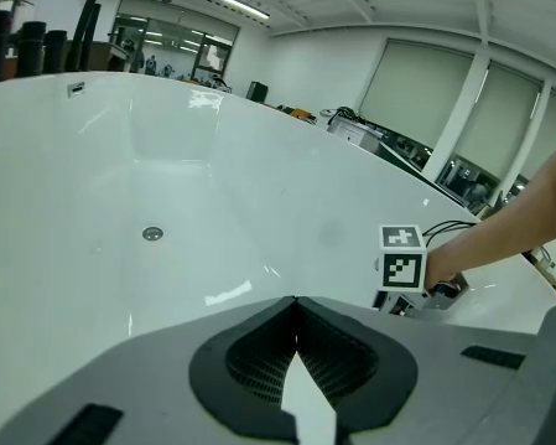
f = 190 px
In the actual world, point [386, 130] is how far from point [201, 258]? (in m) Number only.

3.20

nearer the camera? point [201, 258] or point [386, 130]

point [201, 258]

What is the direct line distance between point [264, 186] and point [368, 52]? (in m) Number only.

3.65

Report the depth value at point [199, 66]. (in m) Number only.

3.93

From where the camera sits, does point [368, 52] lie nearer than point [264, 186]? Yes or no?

No.

